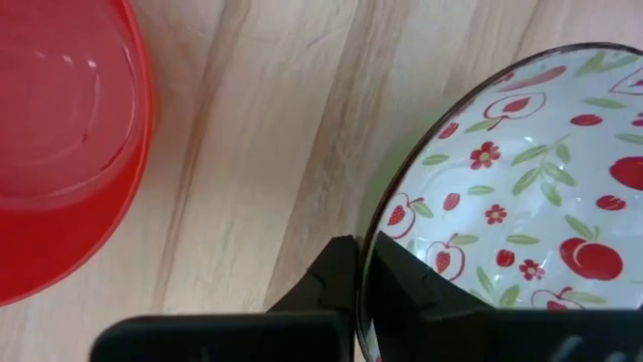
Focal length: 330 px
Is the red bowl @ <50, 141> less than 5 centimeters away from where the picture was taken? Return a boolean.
False
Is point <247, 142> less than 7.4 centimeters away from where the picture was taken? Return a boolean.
False
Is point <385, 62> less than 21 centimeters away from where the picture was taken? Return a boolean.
True
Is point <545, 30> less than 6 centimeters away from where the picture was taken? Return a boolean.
False
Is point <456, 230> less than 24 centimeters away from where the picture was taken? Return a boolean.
True
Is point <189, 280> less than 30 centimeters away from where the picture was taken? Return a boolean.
True
